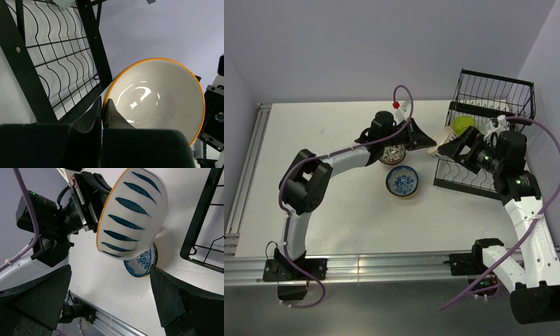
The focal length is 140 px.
is point (57, 28) closer than 0.1 meters to the camera
Answer:
no
is the dish rack at (21, 63) closer than 0.1 meters to the camera
Answer:
no
is point (162, 68) closer than 0.2 meters to the camera
Answer:
yes
is point (169, 26) closer than 0.3 meters to the camera
Answer:
no
is point (150, 155) closer than 0.014 meters to the camera
Answer:
no
